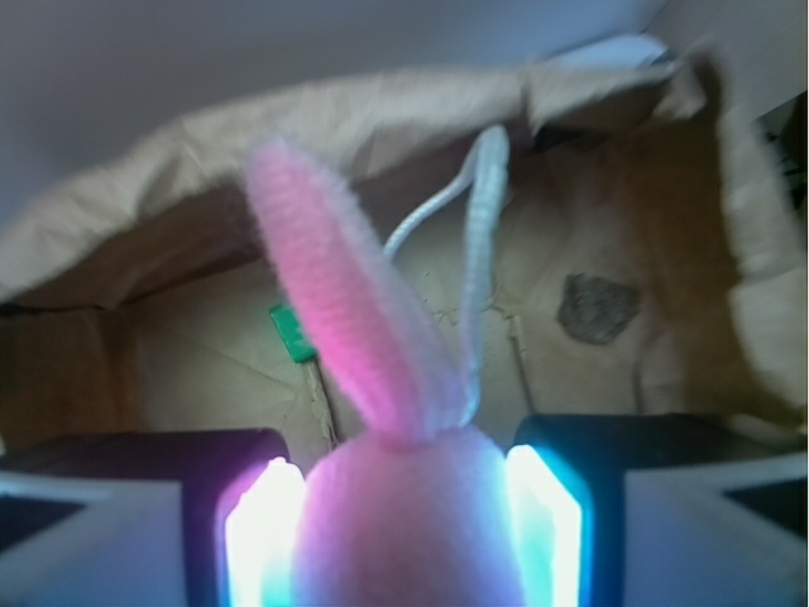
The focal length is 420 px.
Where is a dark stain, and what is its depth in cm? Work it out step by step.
Pixel: (597, 307)
Edges: (561, 302), (632, 319)
Apparent size = √((632 − 561)² + (319 − 302)²) = 73 px
Physical size ≈ 3.4 cm
Depth = focal length × physical size ÷ apparent size = 420 × 3.4 ÷ 73 = 19.6 cm
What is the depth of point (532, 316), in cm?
21.1
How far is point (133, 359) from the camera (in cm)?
21.5
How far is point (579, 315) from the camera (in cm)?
19.9
